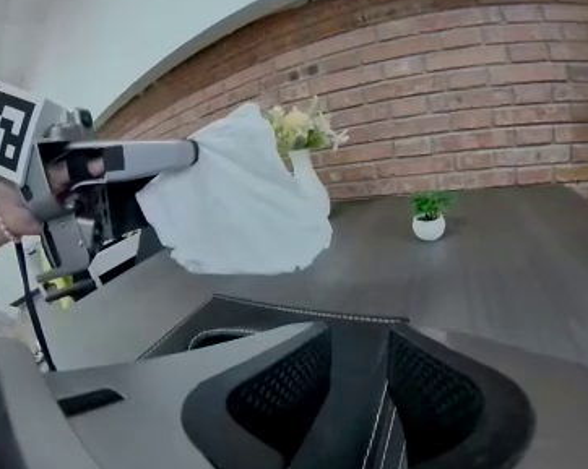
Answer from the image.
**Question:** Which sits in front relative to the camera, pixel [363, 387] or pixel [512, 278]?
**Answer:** Pixel [363, 387]

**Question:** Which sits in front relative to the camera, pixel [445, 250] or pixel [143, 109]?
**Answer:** Pixel [445, 250]

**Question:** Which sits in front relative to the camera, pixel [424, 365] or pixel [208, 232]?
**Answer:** Pixel [424, 365]

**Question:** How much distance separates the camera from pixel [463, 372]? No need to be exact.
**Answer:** 2in

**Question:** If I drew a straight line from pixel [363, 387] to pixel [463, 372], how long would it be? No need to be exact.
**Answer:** 3in

